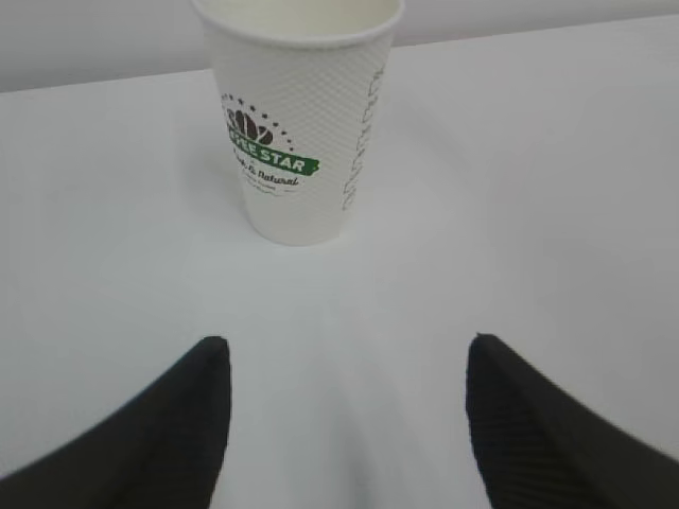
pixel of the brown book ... Not in this picture
depth order point (x=500, y=361) vs point (x=310, y=21) - farther ... point (x=310, y=21)
depth of point (x=449, y=285) (cm) ... 26.0
paper cup in view ... True
